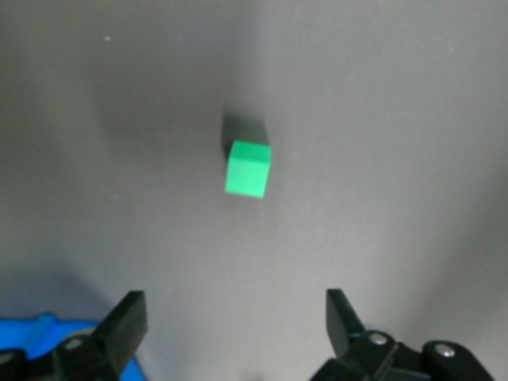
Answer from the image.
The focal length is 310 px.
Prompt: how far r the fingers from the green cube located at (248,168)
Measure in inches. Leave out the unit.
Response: 5.0

